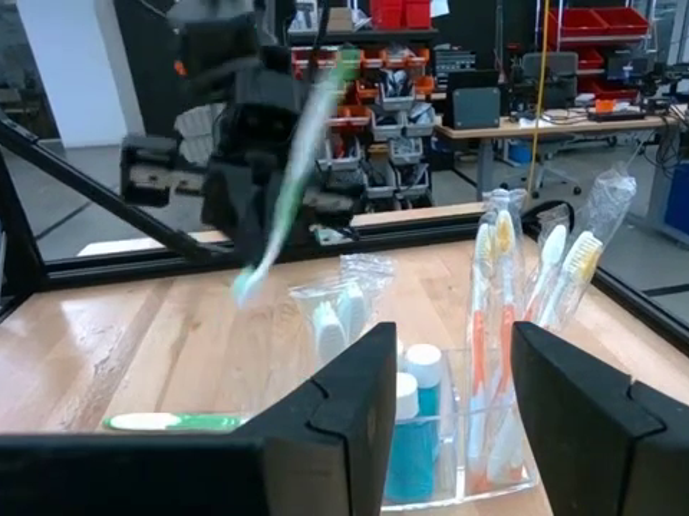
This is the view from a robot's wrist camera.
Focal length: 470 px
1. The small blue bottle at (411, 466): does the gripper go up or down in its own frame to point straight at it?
down
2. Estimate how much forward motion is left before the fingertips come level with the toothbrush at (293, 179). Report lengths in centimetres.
25.5
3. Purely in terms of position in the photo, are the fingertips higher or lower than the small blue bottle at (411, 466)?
higher
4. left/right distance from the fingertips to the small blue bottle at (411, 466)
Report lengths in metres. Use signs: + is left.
0.010
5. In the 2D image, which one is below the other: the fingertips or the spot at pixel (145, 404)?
the spot at pixel (145, 404)
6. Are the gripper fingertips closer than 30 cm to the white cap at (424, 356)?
yes
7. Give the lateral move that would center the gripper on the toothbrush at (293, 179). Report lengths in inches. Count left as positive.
3.9
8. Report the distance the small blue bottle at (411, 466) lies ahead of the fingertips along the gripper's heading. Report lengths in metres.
0.135
